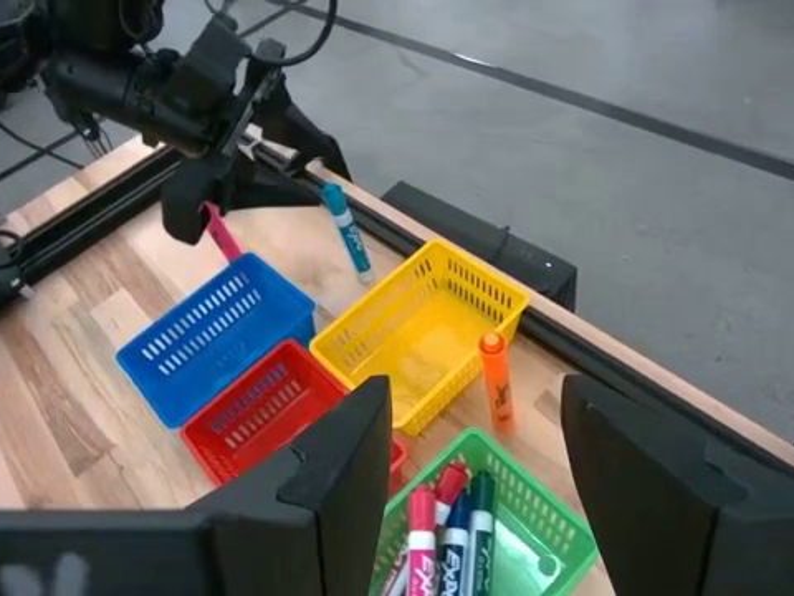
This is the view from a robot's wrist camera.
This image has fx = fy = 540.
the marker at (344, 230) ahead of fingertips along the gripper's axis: 0.387 m.
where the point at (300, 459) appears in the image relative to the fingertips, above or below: Below.
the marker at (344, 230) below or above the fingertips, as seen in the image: Above.
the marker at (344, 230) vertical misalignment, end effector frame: Down by 0.058 m.
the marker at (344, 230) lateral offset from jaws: Left by 0.085 m.
